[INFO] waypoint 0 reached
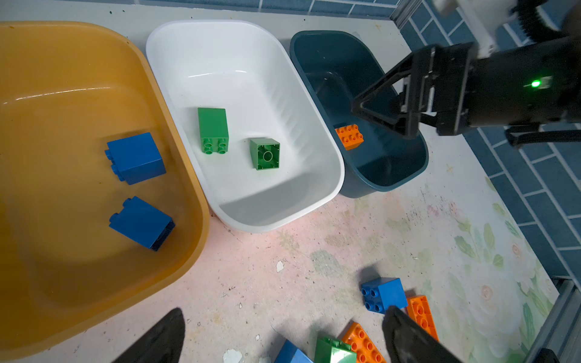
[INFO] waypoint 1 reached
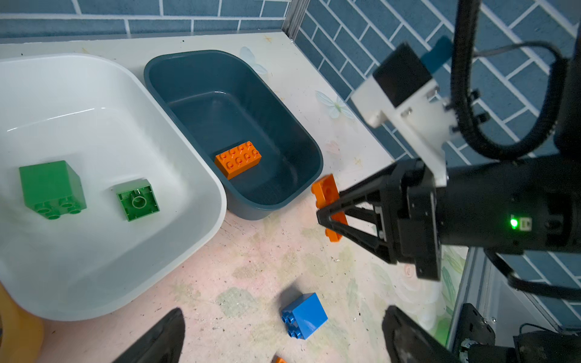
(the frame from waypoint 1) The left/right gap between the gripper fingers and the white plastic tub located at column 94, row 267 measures 7.3 in to the left.
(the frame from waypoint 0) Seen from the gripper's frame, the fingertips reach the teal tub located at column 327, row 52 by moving 3.1 in to the right, 5.4 in up and 13.4 in forward.
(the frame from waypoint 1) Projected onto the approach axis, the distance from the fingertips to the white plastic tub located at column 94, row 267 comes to 3.7 in.
